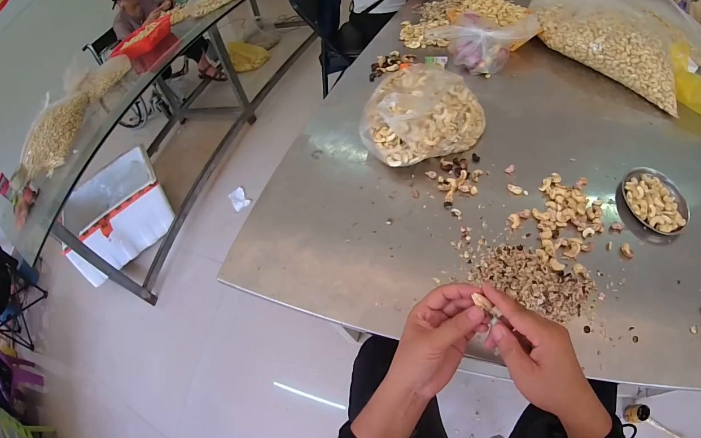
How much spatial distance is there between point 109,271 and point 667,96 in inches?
78.76

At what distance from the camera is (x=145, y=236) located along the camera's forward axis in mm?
1420

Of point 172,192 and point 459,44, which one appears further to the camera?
point 172,192

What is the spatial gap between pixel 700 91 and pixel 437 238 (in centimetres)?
74.6

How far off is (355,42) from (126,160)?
116.7 cm

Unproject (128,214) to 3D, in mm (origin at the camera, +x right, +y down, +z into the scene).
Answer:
(-986, -33, 1291)

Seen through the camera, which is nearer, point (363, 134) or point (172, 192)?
point (363, 134)

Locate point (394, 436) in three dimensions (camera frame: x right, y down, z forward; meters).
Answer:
(0.036, 0.231, 0.317)

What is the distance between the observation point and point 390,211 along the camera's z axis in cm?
52.1

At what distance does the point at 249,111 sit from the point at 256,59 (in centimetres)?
55.6

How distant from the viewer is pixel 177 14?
4.538ft

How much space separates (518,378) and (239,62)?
2.486 metres

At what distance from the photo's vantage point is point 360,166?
588 millimetres

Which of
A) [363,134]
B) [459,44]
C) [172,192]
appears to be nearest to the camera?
[363,134]

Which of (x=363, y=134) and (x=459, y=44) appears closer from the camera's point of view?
(x=363, y=134)

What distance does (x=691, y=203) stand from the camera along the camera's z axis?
15.42 inches

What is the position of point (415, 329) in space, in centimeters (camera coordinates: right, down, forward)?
(6.5, 11.4, 33.9)

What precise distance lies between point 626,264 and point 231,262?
60.9cm

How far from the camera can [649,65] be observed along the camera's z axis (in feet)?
1.653

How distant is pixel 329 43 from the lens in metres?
1.303

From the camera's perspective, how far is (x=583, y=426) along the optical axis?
22.1cm

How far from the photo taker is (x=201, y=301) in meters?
1.238

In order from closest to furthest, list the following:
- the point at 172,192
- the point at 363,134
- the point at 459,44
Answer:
the point at 363,134 < the point at 459,44 < the point at 172,192
